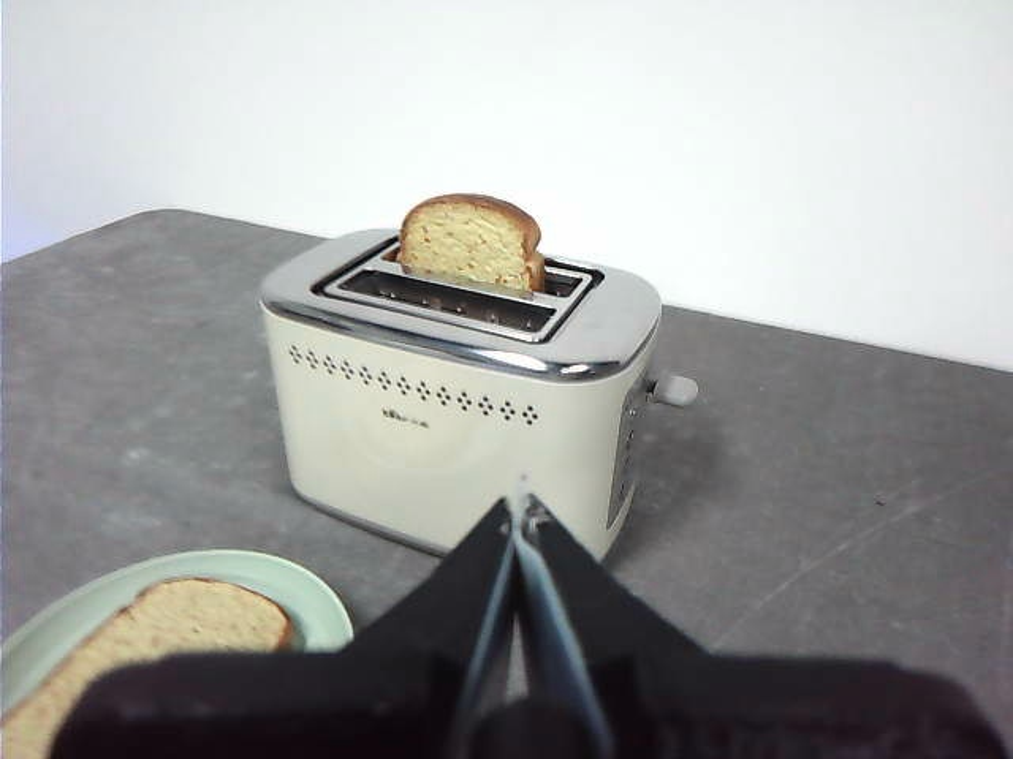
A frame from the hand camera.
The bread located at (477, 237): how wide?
5.4 centimeters
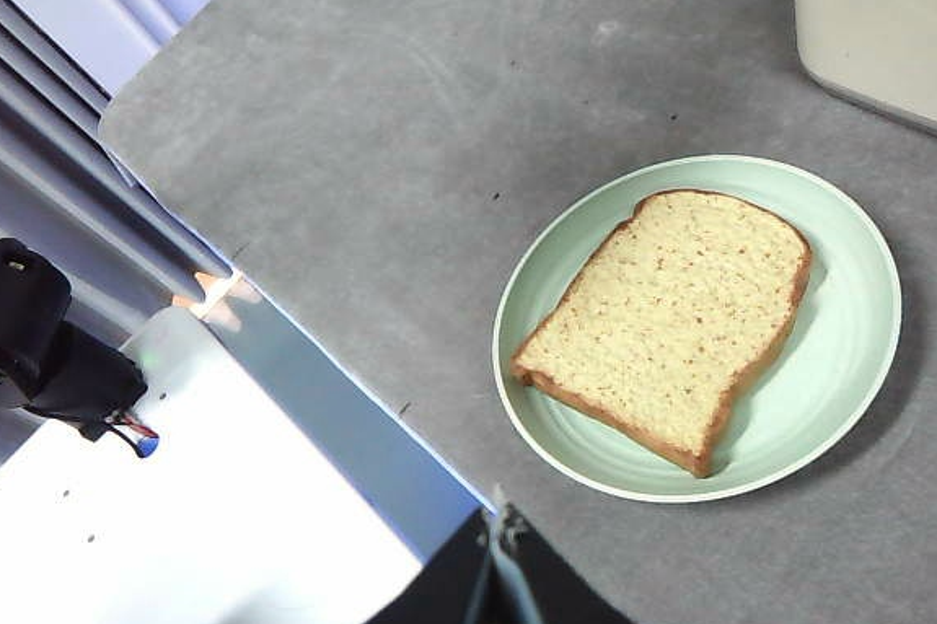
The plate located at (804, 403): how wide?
19.7 centimeters
